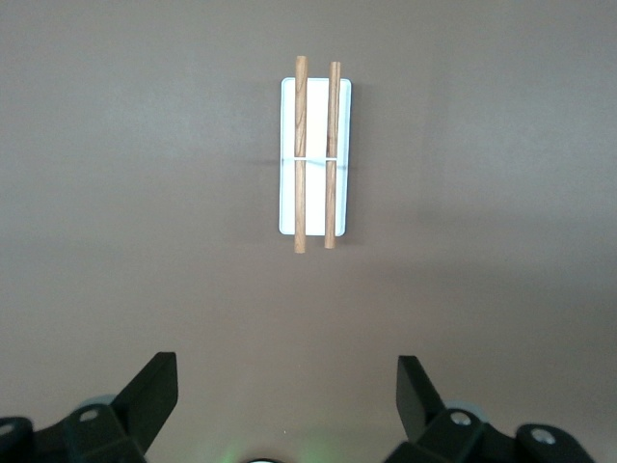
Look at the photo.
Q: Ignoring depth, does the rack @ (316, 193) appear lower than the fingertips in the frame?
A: no
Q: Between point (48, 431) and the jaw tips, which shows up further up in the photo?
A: the jaw tips
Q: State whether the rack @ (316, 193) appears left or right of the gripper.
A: right
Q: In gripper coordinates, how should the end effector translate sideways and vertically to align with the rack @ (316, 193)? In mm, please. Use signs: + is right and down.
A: [17, -90]
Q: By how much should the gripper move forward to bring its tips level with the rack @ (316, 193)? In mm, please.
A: 398
